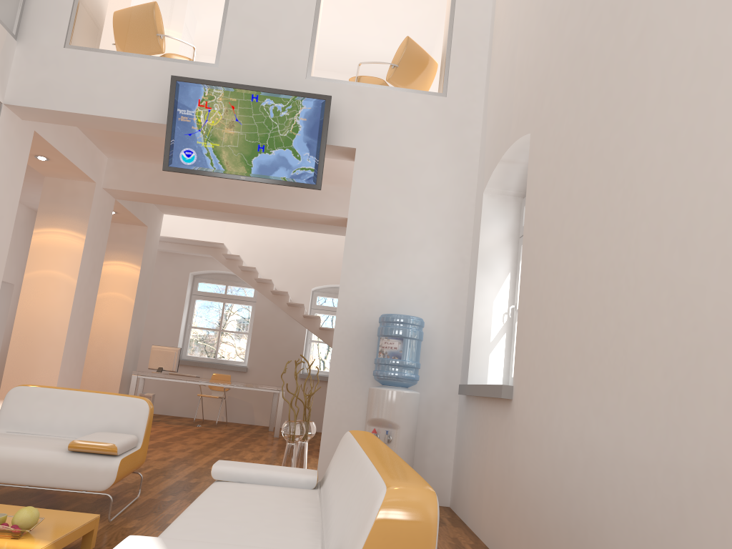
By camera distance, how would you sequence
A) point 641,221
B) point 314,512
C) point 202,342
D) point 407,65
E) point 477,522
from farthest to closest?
point 202,342
point 407,65
point 477,522
point 314,512
point 641,221

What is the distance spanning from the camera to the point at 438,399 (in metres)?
5.37

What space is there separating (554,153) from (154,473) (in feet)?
13.1

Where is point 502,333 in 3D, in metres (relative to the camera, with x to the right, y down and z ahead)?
(1.12, 0.48, 5.19)

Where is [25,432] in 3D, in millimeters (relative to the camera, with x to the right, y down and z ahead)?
(-2142, 991, 3987)

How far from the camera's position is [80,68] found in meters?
5.71

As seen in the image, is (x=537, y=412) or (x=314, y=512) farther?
(x=537, y=412)

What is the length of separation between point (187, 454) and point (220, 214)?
476 cm

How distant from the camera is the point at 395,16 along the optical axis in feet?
19.6

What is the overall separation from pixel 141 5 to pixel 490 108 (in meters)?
3.34

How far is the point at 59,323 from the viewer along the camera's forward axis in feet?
24.7

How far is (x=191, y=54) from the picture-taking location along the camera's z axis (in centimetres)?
581

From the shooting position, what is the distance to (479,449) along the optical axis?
4.46m

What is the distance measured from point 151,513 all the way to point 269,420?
6851mm

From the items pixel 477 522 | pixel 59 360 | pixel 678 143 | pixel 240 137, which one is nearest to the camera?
pixel 678 143

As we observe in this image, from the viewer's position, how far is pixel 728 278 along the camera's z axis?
1798mm

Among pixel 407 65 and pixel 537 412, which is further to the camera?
pixel 407 65

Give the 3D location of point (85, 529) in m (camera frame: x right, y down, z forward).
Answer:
(-1.26, 1.15, 2.86)

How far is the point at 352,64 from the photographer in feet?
19.3

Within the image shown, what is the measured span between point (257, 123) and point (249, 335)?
7.11 m

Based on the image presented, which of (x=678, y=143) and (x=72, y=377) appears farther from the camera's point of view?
(x=72, y=377)

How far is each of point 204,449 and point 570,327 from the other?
5.34 metres

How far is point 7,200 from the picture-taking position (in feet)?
19.3
